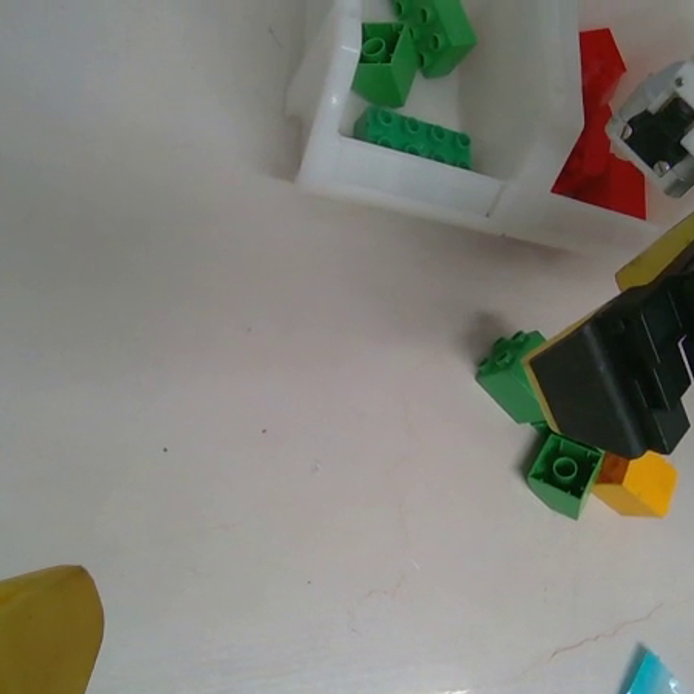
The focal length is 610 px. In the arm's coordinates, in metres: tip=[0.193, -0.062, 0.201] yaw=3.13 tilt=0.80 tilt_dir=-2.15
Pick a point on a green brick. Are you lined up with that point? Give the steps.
Green brick: pixel (503, 377)
Where the gripper would land if it went straight down: (186, 532)
Gap right in the picture ≈ 0.155 m
Gap up in the picture ≈ 0.076 m
Picture right, in the arm's axes = (cos(yaw), sin(yaw)) = (cos(3.13), sin(3.13)) = (-1.000, 0.012)
Picture up, in the arm's axes = (-sin(yaw), cos(yaw)) = (-0.012, -1.000)
Move = gap right · picture right + gap up · picture up = 0.155 · (-1.000, 0.012) + 0.076 · (-0.012, -1.000) = (-0.156, -0.074) m
New position = tip + move = (0.193, -0.062) + (-0.156, -0.074) = (0.037, -0.136) m
Distance to move = √((-0.156)² + (-0.074)²) = 0.173 m
Lined up (within 0.02 m)? 0.173 ≥ 0.02, so no
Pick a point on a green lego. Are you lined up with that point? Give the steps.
Green lego: pixel (382, 127)
Where the gripper would land if it went straight down: (186, 532)
Gap right in the picture ≈ 0.082 m
Gap up in the picture ≈ 0.201 m
Picture right, in the arm's axes = (cos(yaw), sin(yaw)) = (cos(3.13), sin(3.13)) = (-1.000, 0.012)
Picture up, in the arm's axes = (-sin(yaw), cos(yaw)) = (-0.012, -1.000)
Move = gap right · picture right + gap up · picture up = 0.082 · (-1.000, 0.012) + 0.201 · (-0.012, -1.000) = (-0.084, -0.200) m
New position = tip + move = (0.193, -0.062) + (-0.084, -0.200) = (0.109, -0.262) m
Distance to move = √((-0.084)² + (-0.200)²) = 0.217 m
Lined up (within 0.02 m)? 0.217 ≥ 0.02, so no
